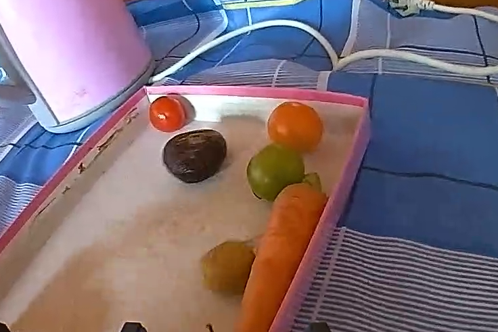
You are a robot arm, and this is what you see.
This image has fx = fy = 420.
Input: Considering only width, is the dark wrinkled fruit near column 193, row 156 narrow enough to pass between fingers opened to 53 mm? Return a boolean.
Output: True
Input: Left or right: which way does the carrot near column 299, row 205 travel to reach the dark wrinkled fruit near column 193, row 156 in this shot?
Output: Left
